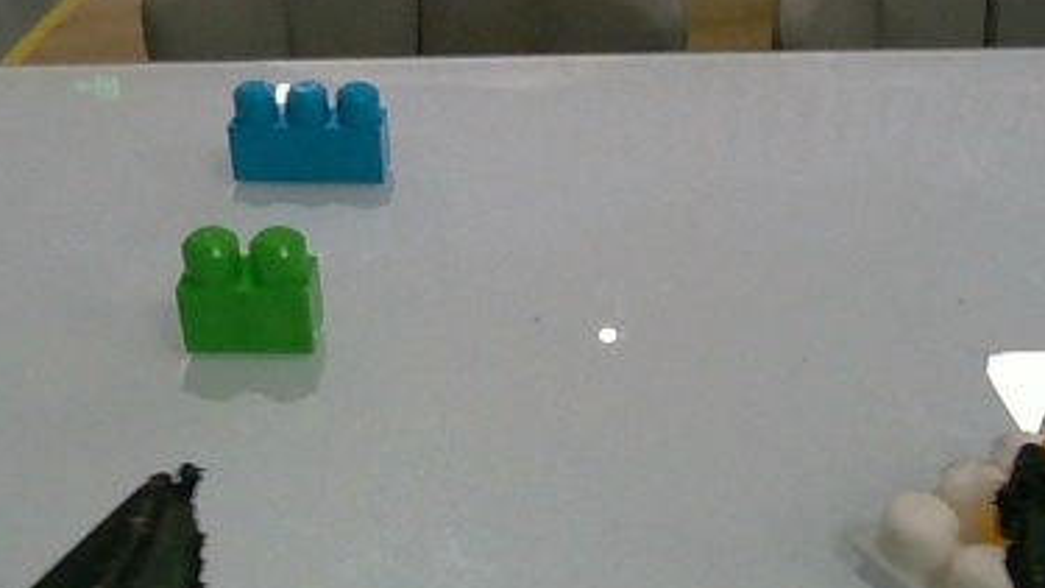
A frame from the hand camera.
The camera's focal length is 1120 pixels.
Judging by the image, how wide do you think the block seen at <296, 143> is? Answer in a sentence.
The block seen at <296, 143> has a width of 6.3cm.
